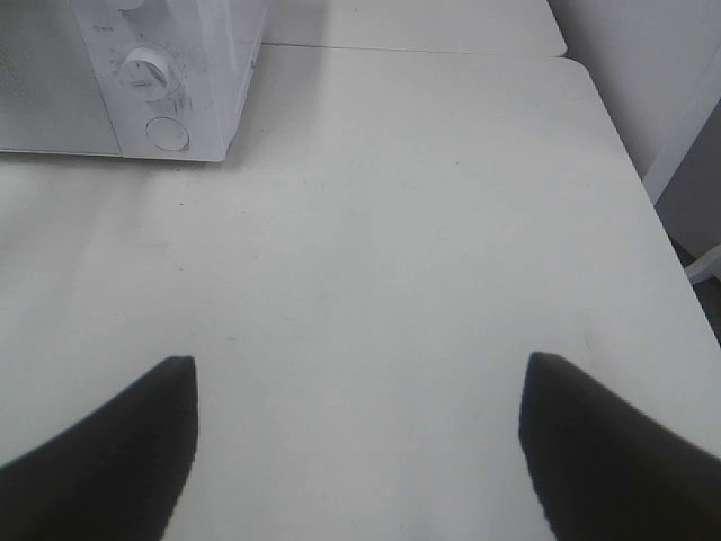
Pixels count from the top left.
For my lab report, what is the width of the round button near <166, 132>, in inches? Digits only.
1.4
